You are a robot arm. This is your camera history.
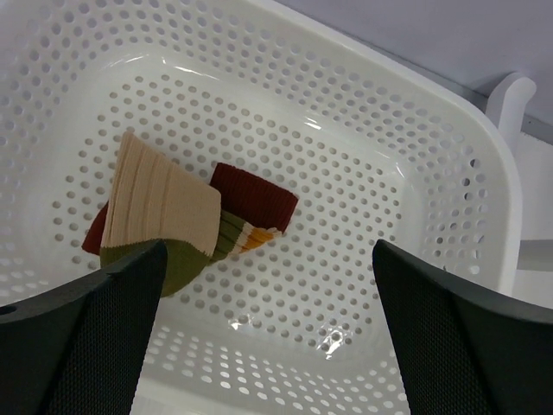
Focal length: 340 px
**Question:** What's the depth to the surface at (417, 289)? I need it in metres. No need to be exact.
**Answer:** 0.11 m.

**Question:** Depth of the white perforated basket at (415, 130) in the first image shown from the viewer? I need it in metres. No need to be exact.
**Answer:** 0.27 m.

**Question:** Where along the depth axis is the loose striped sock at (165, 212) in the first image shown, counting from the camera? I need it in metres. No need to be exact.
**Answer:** 0.23 m.

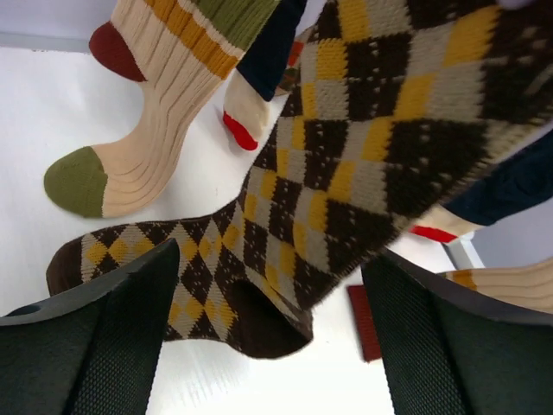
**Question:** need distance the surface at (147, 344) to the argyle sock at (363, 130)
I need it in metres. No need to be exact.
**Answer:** 0.10 m.

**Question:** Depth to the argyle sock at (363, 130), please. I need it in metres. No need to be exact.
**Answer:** 0.10 m.

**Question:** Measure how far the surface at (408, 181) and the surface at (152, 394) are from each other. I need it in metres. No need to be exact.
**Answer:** 0.22 m.

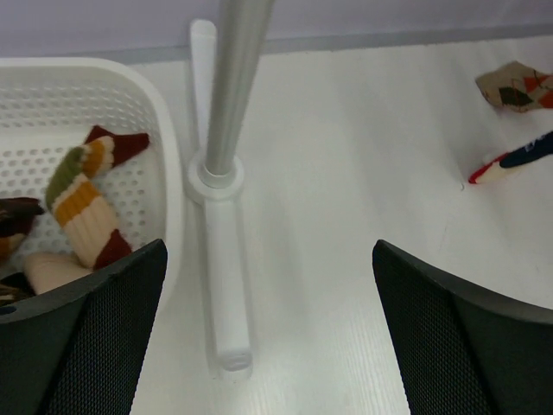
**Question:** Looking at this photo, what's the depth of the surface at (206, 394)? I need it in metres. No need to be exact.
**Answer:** 0.29 m.

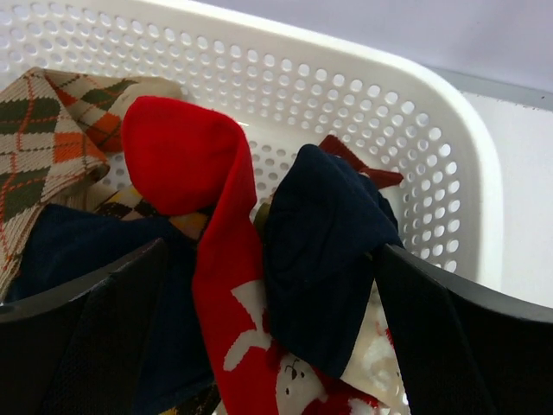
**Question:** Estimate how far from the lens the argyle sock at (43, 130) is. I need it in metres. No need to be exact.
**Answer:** 0.20 m.

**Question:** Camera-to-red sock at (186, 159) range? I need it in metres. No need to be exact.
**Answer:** 0.18 m.

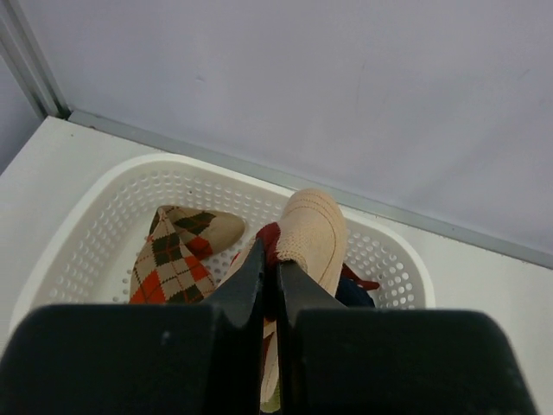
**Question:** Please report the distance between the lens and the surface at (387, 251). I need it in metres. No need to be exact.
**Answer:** 0.37 m.

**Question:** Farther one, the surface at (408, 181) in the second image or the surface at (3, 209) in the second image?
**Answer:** The surface at (3, 209) in the second image.

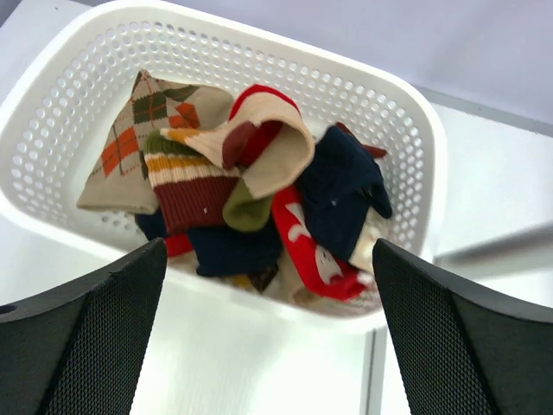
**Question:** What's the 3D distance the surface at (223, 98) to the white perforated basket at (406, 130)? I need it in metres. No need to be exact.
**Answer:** 0.19 m.

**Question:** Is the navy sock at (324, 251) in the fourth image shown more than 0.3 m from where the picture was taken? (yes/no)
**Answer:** No.

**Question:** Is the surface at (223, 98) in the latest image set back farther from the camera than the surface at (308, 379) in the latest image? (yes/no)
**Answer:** Yes.

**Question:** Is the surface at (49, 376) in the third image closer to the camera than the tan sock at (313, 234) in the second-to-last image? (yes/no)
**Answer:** Yes.

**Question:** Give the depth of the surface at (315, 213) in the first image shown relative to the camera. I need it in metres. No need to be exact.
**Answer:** 0.29 m.

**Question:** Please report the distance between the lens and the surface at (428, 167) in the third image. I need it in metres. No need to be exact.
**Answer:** 0.39 m.

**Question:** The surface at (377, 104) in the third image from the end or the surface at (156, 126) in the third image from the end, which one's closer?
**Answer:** The surface at (156, 126) in the third image from the end.

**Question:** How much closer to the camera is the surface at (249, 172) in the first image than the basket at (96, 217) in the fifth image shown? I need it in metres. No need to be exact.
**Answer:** 0.06 m.

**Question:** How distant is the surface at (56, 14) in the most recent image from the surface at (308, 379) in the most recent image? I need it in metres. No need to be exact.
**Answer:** 0.50 m.

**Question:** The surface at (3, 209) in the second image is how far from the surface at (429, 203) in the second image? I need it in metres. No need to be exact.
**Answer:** 0.27 m.

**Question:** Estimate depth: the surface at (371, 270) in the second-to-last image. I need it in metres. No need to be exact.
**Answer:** 0.40 m.

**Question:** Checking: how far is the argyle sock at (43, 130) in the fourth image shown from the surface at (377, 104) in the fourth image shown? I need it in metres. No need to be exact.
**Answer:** 0.20 m.

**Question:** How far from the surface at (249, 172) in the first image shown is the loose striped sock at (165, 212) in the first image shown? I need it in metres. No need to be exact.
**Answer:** 0.07 m.

